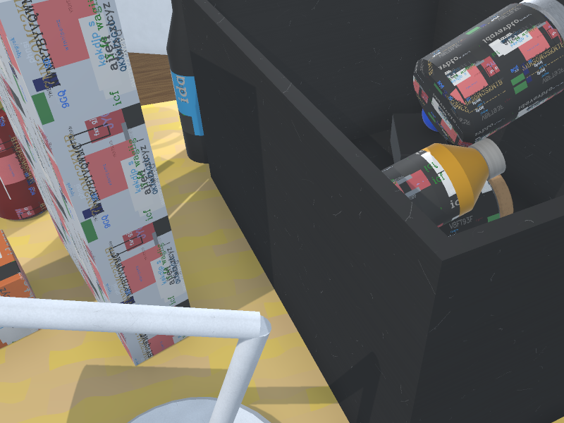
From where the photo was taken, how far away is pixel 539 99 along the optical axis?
402mm

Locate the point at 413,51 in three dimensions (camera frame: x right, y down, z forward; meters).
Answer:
(0.156, -0.189, 0.631)

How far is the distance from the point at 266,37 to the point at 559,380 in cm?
40.2

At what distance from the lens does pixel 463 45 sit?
0.395m

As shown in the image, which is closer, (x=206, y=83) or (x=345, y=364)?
(x=345, y=364)

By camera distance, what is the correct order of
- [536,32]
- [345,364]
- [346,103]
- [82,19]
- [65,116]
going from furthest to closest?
[346,103] > [536,32] > [345,364] > [65,116] > [82,19]

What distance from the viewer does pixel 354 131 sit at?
0.666 metres

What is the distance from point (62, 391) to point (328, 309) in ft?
0.746

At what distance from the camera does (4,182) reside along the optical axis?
1.798 ft

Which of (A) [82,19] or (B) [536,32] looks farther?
(B) [536,32]

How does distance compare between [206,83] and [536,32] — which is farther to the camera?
[206,83]

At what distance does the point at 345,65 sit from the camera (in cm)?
60.4

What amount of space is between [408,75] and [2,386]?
535 millimetres

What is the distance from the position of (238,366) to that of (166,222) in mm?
163

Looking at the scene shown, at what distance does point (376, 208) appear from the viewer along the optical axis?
0.799ft

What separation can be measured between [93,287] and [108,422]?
115 mm

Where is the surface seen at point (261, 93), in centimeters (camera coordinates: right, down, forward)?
(-1.3, -7.8, 35.3)

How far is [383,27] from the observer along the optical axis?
0.595 metres

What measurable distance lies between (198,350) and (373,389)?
0.175 metres

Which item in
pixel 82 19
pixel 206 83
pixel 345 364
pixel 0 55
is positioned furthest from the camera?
pixel 206 83

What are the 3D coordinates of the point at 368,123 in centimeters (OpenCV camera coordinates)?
(10.8, -11.1, 66.7)

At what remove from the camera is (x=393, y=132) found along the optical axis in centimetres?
63.1

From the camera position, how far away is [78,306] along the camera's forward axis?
0.696 feet
